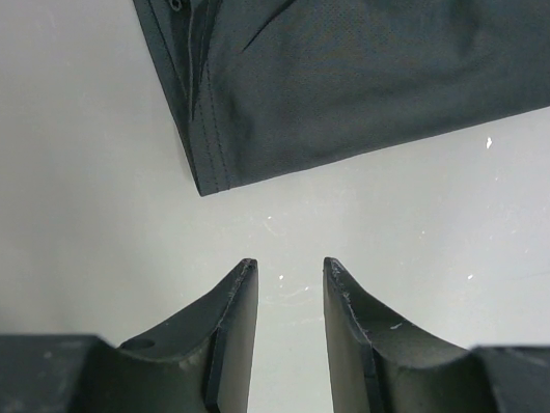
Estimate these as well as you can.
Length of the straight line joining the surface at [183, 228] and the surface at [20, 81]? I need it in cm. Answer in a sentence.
That's roughly 10.4 centimeters.
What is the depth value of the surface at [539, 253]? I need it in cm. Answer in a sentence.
It's roughly 30.5 centimeters from the lens.
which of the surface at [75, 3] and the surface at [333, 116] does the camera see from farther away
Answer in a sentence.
The surface at [333, 116] is the more distant one.
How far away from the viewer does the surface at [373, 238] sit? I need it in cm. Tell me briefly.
26.3 centimeters, roughly.
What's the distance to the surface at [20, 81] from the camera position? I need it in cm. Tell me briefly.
Somewhere near 18.3 centimeters.
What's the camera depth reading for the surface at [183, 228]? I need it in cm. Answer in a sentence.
I'd say 23.2 centimeters.
